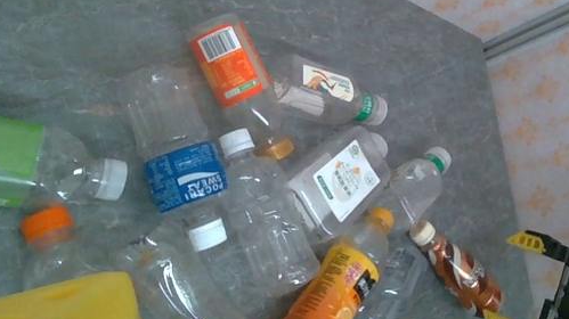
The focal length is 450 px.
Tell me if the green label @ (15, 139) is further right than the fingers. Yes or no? no
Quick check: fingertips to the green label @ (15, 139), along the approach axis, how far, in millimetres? 193
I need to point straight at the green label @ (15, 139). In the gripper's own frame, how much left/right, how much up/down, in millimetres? 230 left, 73 down
